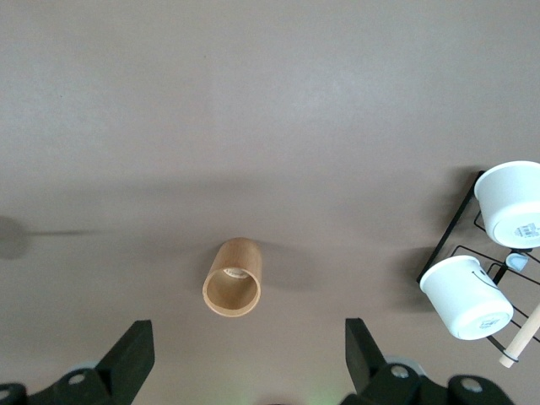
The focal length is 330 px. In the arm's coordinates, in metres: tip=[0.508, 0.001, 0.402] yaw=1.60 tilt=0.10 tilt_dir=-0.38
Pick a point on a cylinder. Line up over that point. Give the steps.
Cylinder: pixel (231, 288)
Spot straight below the gripper: (272, 191)
Gap right in the picture ≈ -0.066 m
Gap up in the picture ≈ -0.152 m
Picture right, in the arm's axes = (cos(yaw), sin(yaw)) = (cos(1.60), sin(1.60)) = (-0.029, 1.000)
Picture up, in the arm's axes = (-sin(yaw), cos(yaw)) = (-1.000, -0.029)
Move = gap right × picture right + gap up × picture up = -0.066 × (-0.029, 1.000) + (-0.152) × (-1.000, -0.029) = (0.154, -0.062) m
New position = tip + move = (0.508, 0.001) + (0.154, -0.062) = (0.662, -0.061) m
Distance to move = √(0.154² + (-0.062)²) = 0.166 m
Lined up before moving (within 0.02 m)? 0.166 ≥ 0.02, so no
